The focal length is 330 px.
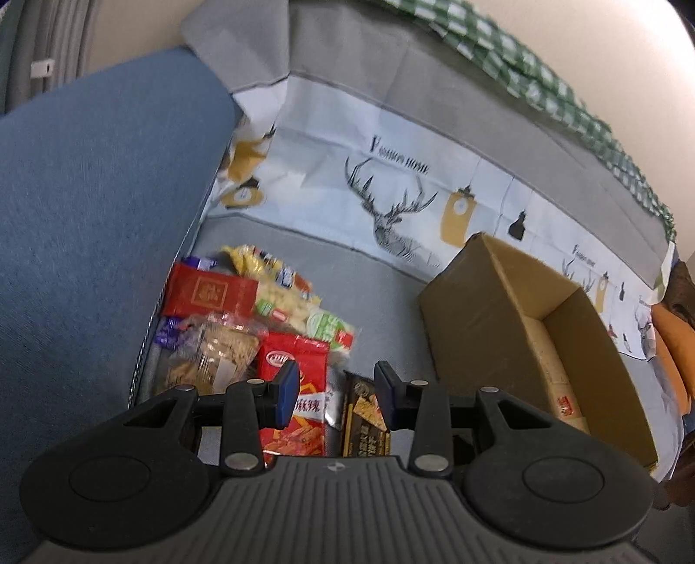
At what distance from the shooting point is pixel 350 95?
1.435 feet

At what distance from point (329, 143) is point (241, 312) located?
0.335 meters

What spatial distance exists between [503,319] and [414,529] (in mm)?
284

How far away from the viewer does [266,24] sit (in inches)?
12.86

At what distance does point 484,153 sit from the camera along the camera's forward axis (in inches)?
20.97

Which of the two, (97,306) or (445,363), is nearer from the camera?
(97,306)

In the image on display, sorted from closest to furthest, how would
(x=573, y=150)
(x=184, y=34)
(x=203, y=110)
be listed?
(x=203, y=110) < (x=184, y=34) < (x=573, y=150)

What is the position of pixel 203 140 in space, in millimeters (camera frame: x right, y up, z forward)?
(-124, 138, 256)

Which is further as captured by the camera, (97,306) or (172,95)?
(172,95)

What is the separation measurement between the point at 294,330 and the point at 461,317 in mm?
185

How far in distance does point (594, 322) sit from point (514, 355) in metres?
0.293

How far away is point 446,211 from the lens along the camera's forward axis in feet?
1.892

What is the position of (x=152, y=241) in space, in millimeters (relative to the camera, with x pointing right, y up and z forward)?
(-115, 31, 174)

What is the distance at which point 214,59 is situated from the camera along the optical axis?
323mm

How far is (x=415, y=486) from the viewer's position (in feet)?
0.171

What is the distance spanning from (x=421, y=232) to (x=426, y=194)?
0.246 feet

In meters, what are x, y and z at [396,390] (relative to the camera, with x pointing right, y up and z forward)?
(0.021, -0.036, 0.113)

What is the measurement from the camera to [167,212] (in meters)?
0.195

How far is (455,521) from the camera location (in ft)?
0.133

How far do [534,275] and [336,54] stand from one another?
17.44 inches

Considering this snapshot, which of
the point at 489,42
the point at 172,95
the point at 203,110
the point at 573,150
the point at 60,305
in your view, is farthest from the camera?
the point at 573,150

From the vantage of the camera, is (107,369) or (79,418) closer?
(79,418)

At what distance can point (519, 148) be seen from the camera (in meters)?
0.533
